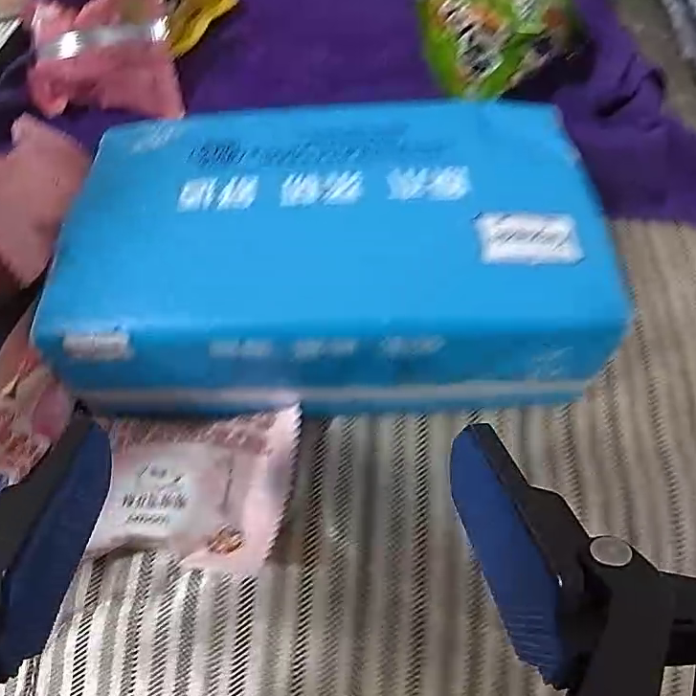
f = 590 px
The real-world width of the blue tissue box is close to 9cm.
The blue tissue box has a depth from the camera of 15cm.
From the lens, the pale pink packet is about 15cm away.
